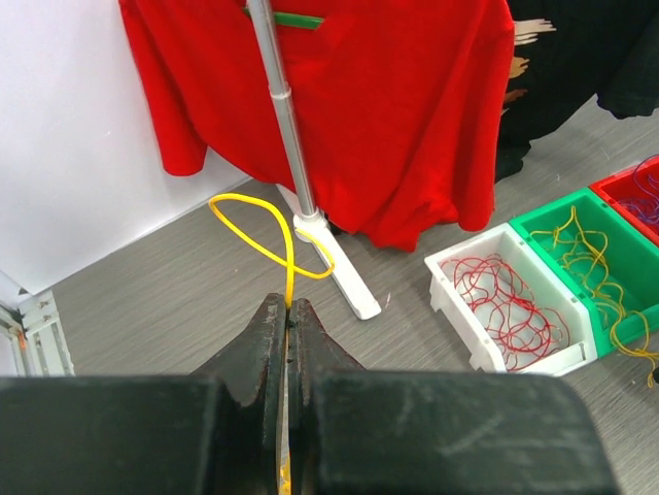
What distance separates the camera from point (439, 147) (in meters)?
0.468

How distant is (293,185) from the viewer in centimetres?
66.0

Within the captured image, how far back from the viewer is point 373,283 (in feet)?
2.104

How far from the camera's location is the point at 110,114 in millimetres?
578

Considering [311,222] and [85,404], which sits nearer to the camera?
[85,404]

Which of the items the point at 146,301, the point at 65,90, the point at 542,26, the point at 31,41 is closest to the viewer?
the point at 31,41

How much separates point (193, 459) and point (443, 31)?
0.410 meters

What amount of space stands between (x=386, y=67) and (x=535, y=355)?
0.381 m

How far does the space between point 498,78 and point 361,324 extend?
1.118ft

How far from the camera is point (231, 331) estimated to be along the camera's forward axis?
2.021ft

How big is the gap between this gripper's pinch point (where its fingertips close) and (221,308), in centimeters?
51.3

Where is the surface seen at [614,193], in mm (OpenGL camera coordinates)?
(374, 71, -617)

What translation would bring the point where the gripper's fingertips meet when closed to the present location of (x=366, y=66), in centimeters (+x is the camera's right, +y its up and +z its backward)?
(5.0, 19.1, -27.9)

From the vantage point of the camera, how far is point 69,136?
56.6cm

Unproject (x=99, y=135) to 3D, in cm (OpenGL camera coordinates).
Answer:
(-31.8, 15.5, -58.9)

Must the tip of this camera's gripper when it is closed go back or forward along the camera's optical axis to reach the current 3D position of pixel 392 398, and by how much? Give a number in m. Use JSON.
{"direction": "back", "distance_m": 0.115}

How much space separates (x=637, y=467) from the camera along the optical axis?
1.605 ft

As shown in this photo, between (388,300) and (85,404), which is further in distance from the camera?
(388,300)

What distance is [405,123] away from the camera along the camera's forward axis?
0.459 metres

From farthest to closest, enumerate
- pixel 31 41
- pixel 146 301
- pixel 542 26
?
pixel 146 301, pixel 542 26, pixel 31 41

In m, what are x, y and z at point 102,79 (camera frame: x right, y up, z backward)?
(-0.290, 0.214, -0.544)

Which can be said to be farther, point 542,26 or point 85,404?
point 542,26

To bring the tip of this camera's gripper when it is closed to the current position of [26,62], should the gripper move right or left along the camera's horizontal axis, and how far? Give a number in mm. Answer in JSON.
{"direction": "left", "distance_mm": 336}

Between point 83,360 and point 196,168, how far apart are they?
1.061 feet

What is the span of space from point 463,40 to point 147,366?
540 mm

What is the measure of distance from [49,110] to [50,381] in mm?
626

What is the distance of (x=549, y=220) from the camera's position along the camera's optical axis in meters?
0.604
